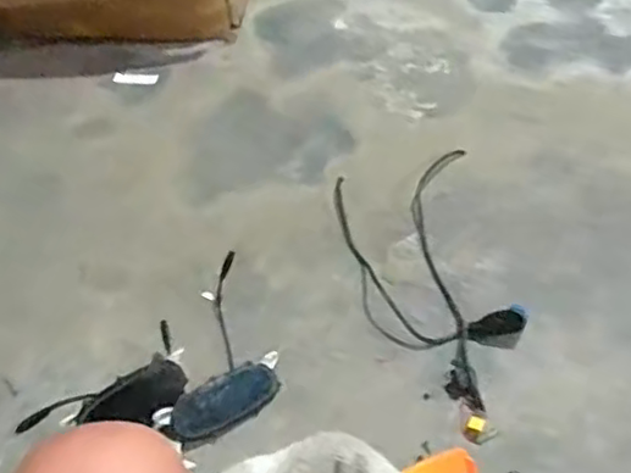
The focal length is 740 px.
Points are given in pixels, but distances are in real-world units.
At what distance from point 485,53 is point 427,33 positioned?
0.11m

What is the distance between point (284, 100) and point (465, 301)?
42.9cm

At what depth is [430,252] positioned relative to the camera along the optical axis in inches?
38.53

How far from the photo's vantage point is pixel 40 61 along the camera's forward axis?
1224 mm

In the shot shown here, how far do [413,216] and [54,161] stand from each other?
0.56m

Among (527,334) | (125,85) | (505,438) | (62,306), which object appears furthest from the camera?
(125,85)

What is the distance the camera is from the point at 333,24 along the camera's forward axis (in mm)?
1244

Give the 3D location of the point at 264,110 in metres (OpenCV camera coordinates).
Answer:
(-0.079, -0.195, 1.146)

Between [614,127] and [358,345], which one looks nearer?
[358,345]

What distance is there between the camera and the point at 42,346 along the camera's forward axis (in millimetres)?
984

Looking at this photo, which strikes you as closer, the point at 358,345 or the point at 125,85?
the point at 358,345

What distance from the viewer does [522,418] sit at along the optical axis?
33.60 inches

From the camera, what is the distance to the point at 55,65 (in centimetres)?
122.5

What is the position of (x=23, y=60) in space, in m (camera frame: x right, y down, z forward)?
(-0.485, -0.293, 1.235)

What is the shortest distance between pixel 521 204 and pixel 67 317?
643 mm

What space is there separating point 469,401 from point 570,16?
28.15 inches

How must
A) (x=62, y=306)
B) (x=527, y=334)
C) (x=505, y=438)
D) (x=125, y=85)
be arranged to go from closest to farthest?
(x=505, y=438) → (x=527, y=334) → (x=62, y=306) → (x=125, y=85)

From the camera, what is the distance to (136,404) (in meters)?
0.85

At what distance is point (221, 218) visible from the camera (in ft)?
3.37

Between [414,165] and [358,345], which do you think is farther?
[414,165]

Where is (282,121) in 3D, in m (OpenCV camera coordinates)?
(-0.050, -0.176, 1.135)

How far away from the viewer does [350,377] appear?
34.67 inches

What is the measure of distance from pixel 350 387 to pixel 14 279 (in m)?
0.51
